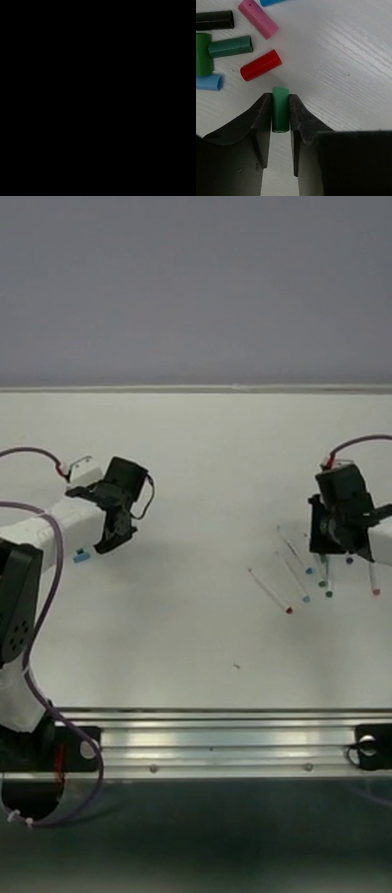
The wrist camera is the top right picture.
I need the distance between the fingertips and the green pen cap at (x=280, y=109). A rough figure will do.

20 mm.

